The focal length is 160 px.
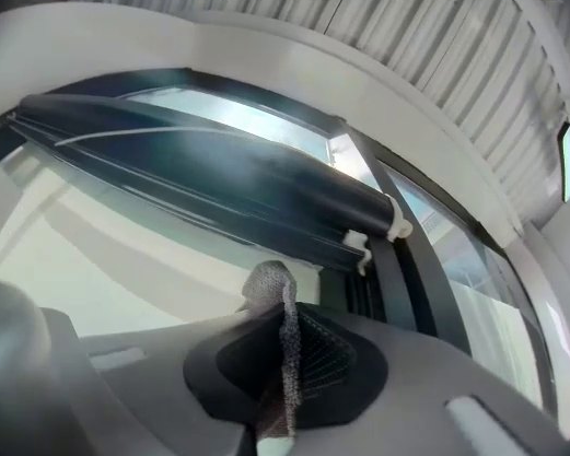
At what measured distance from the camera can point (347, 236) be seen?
0.547ft

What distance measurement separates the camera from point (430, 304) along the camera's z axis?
4.66 inches

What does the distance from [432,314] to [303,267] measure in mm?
157

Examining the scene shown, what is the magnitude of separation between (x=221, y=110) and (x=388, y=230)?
72.3 centimetres

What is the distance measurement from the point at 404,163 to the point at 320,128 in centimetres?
62.0

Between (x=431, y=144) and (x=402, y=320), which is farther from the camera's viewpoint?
(x=431, y=144)

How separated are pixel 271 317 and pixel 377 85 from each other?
43.40 inches

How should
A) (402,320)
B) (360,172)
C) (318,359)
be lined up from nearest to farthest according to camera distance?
1. (318,359)
2. (402,320)
3. (360,172)

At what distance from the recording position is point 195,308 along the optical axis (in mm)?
149

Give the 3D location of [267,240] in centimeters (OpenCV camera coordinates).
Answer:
(-1.6, 1.1, 15.2)

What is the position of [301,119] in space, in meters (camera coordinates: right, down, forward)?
(0.078, -0.549, 0.742)

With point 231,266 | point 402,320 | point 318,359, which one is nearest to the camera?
point 318,359

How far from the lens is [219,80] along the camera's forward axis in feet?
2.308

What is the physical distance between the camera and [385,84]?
2.048ft

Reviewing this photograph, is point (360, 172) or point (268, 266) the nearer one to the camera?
point (268, 266)

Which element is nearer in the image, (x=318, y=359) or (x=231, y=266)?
(x=318, y=359)

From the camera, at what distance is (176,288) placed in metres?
0.154

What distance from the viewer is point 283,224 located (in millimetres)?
145

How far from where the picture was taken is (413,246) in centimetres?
16.8

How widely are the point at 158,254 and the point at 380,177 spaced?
38.6cm

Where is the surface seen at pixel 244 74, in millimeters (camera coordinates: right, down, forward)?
(-234, -837, 697)

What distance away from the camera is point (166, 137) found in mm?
131

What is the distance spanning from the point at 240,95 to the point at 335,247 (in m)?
0.974
